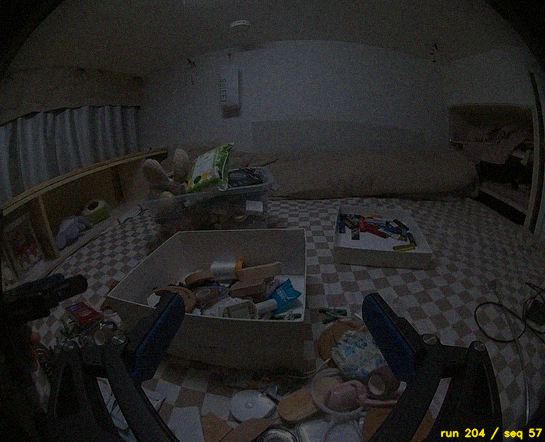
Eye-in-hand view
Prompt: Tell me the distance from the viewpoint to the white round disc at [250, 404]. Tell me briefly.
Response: About 20.1 cm.

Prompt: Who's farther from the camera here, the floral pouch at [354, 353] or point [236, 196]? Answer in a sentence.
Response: Point [236, 196] is the farther one.

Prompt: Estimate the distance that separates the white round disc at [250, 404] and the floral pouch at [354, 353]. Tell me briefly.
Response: About 15.5 cm, straight-line.

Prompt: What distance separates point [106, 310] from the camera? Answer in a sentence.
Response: It's about 34.4 cm away.

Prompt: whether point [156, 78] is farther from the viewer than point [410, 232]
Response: yes

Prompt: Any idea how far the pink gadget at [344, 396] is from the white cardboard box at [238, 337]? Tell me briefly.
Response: About 14.8 cm.

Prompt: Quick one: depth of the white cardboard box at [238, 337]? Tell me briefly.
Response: Approximately 22.4 cm.

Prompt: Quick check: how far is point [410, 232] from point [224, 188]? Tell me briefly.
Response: Close to 58.6 cm.

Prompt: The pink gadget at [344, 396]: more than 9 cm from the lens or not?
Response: yes

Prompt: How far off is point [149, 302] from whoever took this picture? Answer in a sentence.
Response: Its depth is about 30.2 cm.

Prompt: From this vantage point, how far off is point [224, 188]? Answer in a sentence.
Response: That's 48.1 cm.

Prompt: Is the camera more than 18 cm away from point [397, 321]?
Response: no

